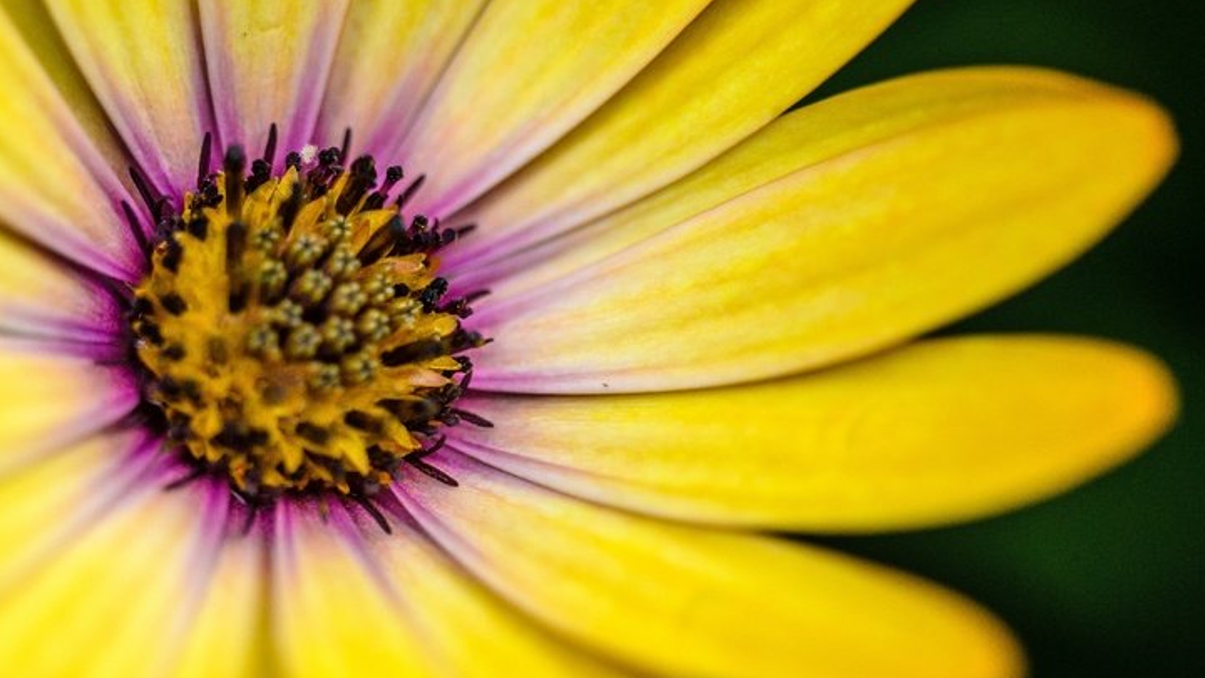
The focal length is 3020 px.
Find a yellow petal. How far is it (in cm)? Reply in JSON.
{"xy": [849, 434], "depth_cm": 10.0}
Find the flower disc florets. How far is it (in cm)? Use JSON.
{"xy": [300, 327], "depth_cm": 10.6}
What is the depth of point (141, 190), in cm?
10.5
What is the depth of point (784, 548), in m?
0.099
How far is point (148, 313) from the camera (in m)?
0.102
